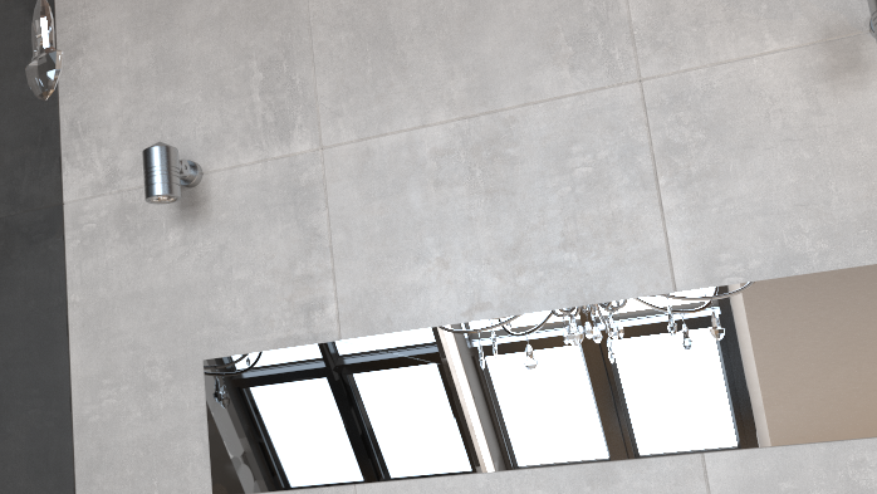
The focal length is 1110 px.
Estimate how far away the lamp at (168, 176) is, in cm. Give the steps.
Opposite edges: (161, 142), (161, 203)
Real size ≈ 17.3 cm
Size in pixels = 203 - 142 = 61 px
Depth = focal length × real size / size in pixels = 1110 × 17.3 / 61 = 314.8 cm
